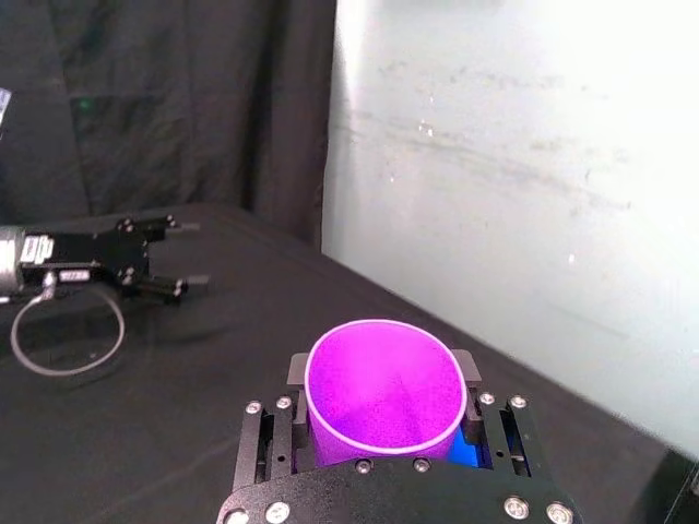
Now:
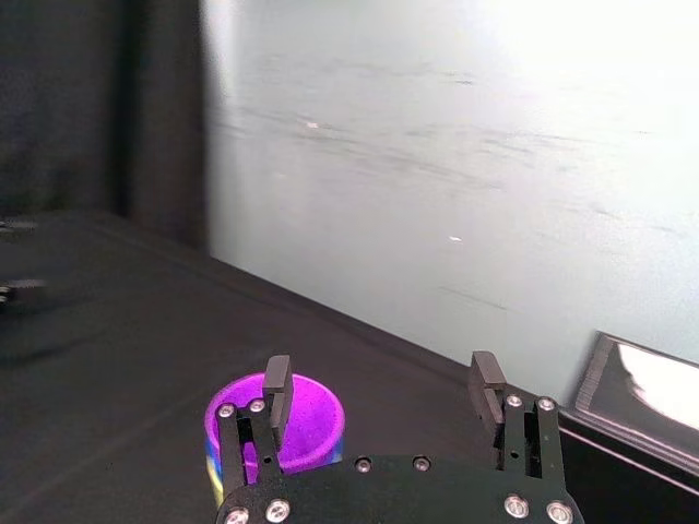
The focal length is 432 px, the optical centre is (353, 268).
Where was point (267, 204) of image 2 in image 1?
[377, 206]
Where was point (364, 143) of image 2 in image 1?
[482, 154]
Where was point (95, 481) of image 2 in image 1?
hidden
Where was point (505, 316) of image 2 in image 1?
[620, 343]
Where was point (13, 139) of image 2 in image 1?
[170, 141]
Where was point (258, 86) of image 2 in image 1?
[379, 93]
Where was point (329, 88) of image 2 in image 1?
[450, 98]
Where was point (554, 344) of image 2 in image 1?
[677, 381]
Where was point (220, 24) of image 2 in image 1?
[347, 33]
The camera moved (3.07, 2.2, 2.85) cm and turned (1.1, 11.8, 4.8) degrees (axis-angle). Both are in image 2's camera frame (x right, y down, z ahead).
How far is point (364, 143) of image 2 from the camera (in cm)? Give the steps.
Match in image 1: (482, 154)
Lens distortion: small
Without the rotation = (482, 154) rotated by (-1.1, -11.8, -4.8) degrees = (380, 160)
Shift in y = 160 - 143 = 17 px
Pixels from centre = 160 - 268 = -108 px
Depth = (focal length × move down - pixels from centre × move ahead) / shift = (432 × 2.2 - (-108) × 2.85) / 17 = (950.4 - (-307.8)) / 17 = 1258.2 / 17 = 74.0 cm
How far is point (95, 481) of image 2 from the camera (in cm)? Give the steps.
Match in image 1: hidden, so can't triangulate
Estimated depth ≈ 28.0 cm
